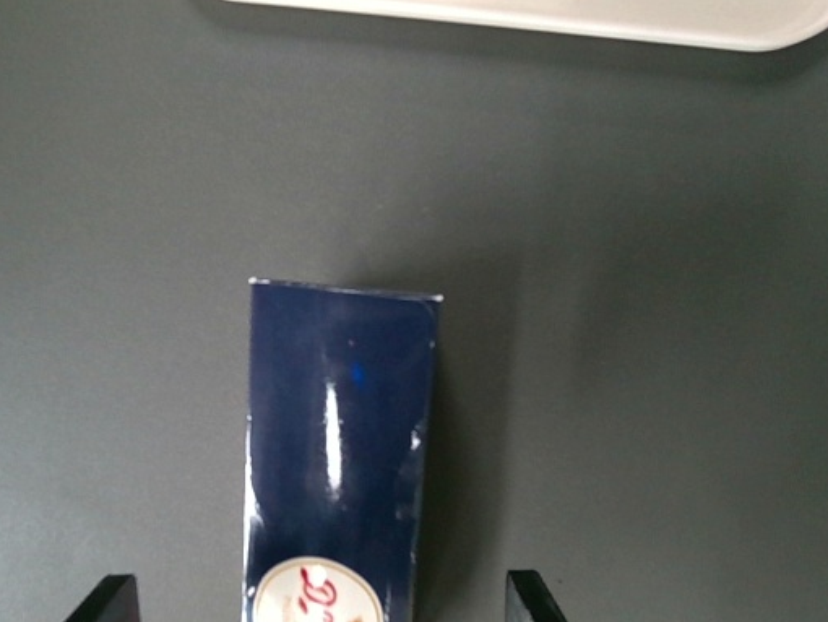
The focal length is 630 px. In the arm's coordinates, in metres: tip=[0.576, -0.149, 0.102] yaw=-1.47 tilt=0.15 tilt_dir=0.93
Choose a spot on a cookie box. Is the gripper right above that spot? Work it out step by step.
Cookie box: at (335, 539)
Spot straight below the gripper: (316, 572)
Offset right in the image ≈ 0.011 m
Offset up in the image ≈ 0.021 m
Image right, in the arm's axes = (cos(yaw), sin(yaw)) = (cos(-1.47), sin(-1.47)) = (0.101, -0.995)
Image up, in the arm's axes = (-sin(yaw), cos(yaw)) = (0.995, 0.101)
Move = offset right × image right + offset up × image up = 0.011 × (0.101, -0.995) + 0.021 × (0.995, 0.101) = (0.022, -0.009) m
Goal = tip + move = (0.576, -0.149) + (0.022, -0.009) = (0.598, -0.158) m
Length of the move = √(0.022² + (-0.009)²) = 0.024 m
Lined up (within 0.02 m)? 0.024 ≥ 0.02, so no
